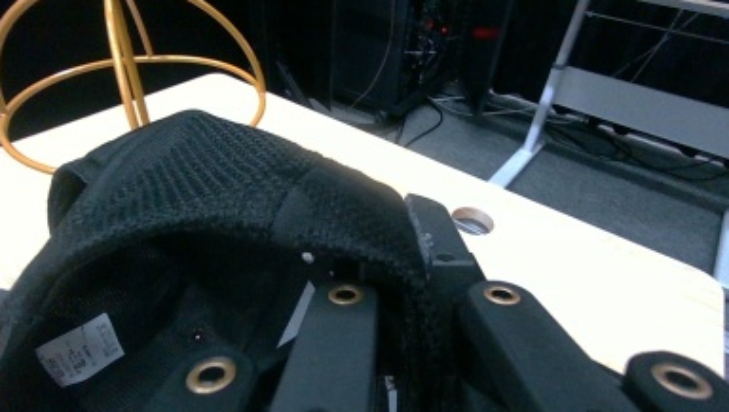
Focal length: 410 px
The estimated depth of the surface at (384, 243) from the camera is 3.1 inches.
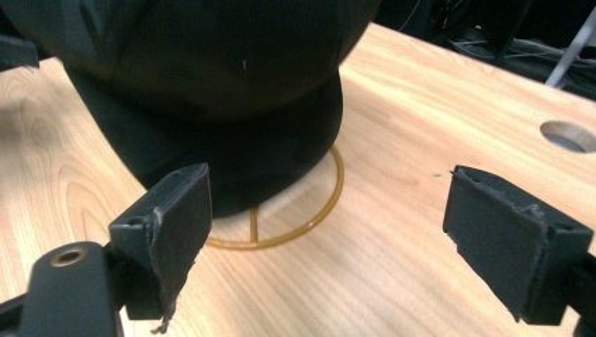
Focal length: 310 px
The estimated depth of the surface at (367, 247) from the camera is 8.7 inches.
